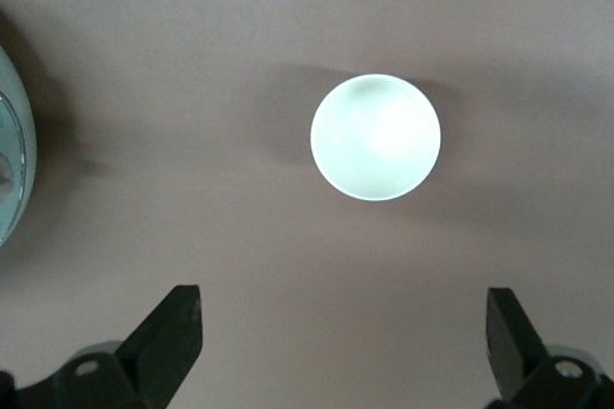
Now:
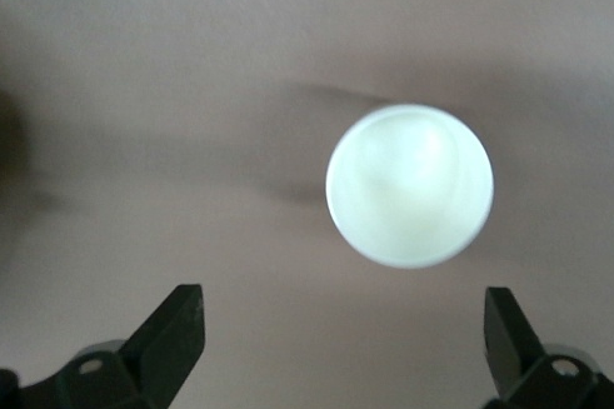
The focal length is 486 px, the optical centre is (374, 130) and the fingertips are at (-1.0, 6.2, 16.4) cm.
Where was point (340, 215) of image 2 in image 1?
[327, 171]
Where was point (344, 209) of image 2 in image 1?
[330, 165]
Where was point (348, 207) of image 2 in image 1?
[332, 163]
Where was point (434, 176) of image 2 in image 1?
[405, 140]
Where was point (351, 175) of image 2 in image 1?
[332, 136]
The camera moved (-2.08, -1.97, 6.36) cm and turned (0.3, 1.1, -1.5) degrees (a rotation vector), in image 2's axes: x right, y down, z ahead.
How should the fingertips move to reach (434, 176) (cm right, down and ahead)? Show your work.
In image 1: (405, 140)
Lens distortion: small
Corrected for the turn = (405, 140) rotated by (-0.3, -1.1, 1.5) degrees = (395, 143)
Disparity in x = 395 - 434 = -39 px
Pixels from centre = 395 - 374 = 21 px
Depth = (focal length · move right - pixels from centre · move ahead) / disparity = (486 · (-2.08) - 21 · 6.36) / (-39) = (-1010.88 - 133.56) / (-39) = -1144.44 / (-39) = 29.3 cm
Right of the camera = (x - centre x) · depth / focal length = (434 - 374) · 29.3 / 486 = 3.6 cm
Down from the camera = (y - centre y) · depth / focal length = (176 - 130) · 29.3 / 486 = 2.8 cm
From the fingertips = (right, down, depth) - fingertips = (3.6, 2.8, 29.3) - (-1.0, 6.2, 16.4) = (4.6, -3.4, 12.9) cm
Between the fingers? no
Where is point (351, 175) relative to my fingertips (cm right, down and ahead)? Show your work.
In image 1: (332, 136)
Lens distortion: small
Corrected for the turn = (332, 136) rotated by (-0.3, -1.1, 1.5) degrees = (322, 137)
Disparity in y = 137 - 175 = -38 px
Pixels from centre = 137 - 130 = 7 px
Depth = (focal length · move down - pixels from centre · move ahead) / disparity = (486 · (-1.97) - 7 · 6.36) / (-38) = (-957.42 - 44.52) / (-38) = -1001.94 / (-38) = 26.4 cm
Right of the camera = (x - centre x) · depth / focal length = (351 - 374) · 26.4 / 486 = -1.2 cm
Down from the camera = (y - centre y) · depth / focal length = (175 - 130) · 26.4 / 486 = 2.4 cm
From the fingertips = (right, down, depth) - fingertips = (-1.2, 2.4, 26.4) - (-1.0, 6.2, 16.4) = (-0.2, -3.8, 10.0) cm
Between the fingers? no
